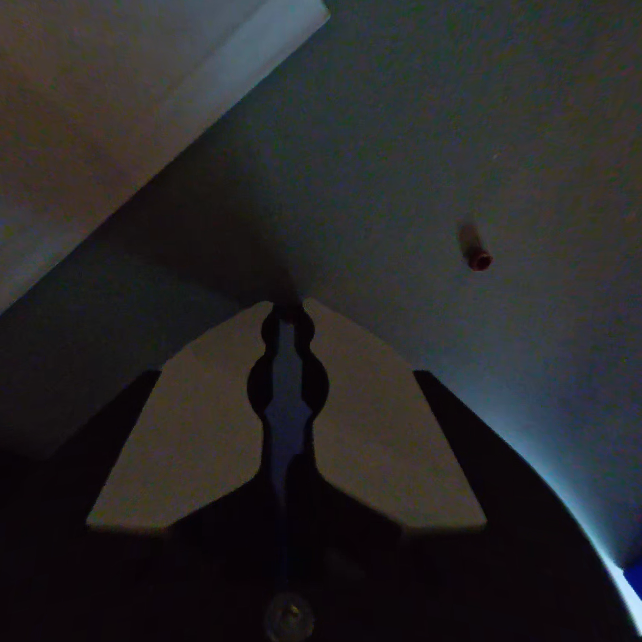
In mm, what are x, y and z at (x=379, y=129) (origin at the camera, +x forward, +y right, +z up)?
(125, 16, 56)

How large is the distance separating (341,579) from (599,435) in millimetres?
147

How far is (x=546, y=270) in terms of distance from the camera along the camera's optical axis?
16.2cm

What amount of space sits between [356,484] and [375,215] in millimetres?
93

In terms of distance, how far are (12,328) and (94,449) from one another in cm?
8.4

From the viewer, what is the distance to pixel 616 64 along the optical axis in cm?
13.2

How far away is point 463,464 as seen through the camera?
74 millimetres

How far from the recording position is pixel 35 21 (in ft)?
0.314

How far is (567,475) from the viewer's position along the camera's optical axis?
0.228m

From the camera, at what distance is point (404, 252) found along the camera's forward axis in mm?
146

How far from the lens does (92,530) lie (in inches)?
2.32

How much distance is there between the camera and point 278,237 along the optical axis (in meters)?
0.133

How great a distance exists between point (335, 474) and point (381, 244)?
3.57 inches

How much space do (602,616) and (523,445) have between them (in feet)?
0.549

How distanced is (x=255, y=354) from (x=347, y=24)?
3.52 inches

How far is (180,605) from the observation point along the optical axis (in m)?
0.048

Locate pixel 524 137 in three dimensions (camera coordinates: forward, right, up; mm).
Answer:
(136, 63, 57)

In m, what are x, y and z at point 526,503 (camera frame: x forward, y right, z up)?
(0.069, 0.033, -0.030)
